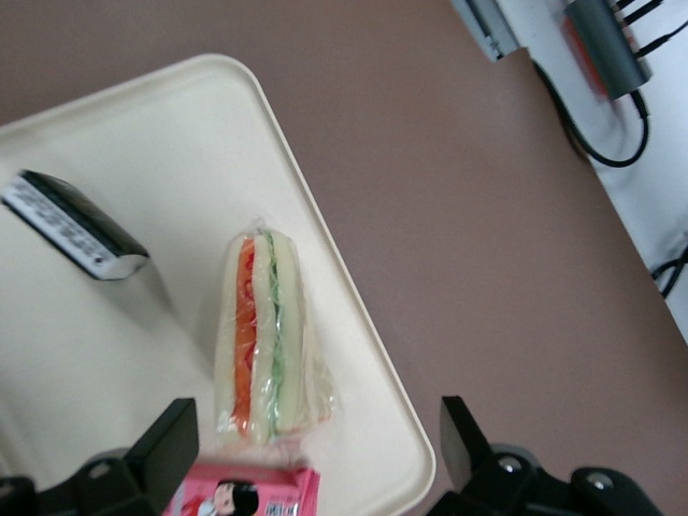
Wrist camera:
Are the camera and point 291,296 less than 120 mm apart? Reply YES or NO.
NO
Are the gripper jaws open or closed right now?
open
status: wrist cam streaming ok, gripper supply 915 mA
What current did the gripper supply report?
The gripper supply reported 915 mA.
distance camera the pink snack pack at pixel 249,495
Answer in mm.
277 mm
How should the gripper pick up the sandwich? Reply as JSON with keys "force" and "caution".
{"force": "light", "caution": "soft bread, avoid squashing it or tearing the wrap"}
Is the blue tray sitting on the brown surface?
There's a tray on the brown surface, but it's off-white, not blue.
What's the camera depth reading for the sandwich at pixel 267,335? Answer in mm.
244 mm
